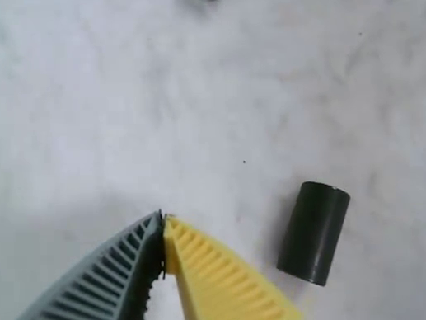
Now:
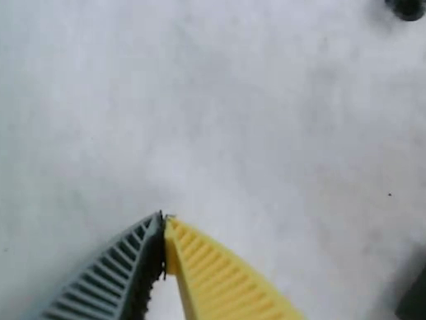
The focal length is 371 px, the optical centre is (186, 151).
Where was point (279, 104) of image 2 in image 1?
[123, 109]
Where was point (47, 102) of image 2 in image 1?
out of view
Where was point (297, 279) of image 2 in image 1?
hidden
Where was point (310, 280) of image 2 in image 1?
hidden
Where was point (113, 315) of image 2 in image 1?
on the gripper
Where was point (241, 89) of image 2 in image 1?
[84, 107]
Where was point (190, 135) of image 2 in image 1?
[47, 166]
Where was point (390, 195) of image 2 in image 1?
[244, 160]
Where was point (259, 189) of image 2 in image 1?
[125, 194]
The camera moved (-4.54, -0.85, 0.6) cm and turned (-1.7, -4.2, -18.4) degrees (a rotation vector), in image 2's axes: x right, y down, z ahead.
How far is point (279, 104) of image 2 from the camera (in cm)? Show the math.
In image 1: (123, 109)
Lens distortion: small
Without the rotation = (123, 109) rotated by (1.7, 4.2, 18.4) degrees = (168, 85)
Disparity in x = 168 - 279 = -111 px
Pixels from centre = 168 - 186 = -18 px
Depth = (focal length * move right - pixels from centre * move ahead) / disparity = (371 * (-4.54) - (-18) * 0.6) / (-111) = (-1684.34 - (-10.8)) / (-111) = -1673.54 / (-111) = 15.1 cm
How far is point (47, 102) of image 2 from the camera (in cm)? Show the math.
In image 1: out of view, so can't triangulate
Depth by eye ≈ 15.2 cm
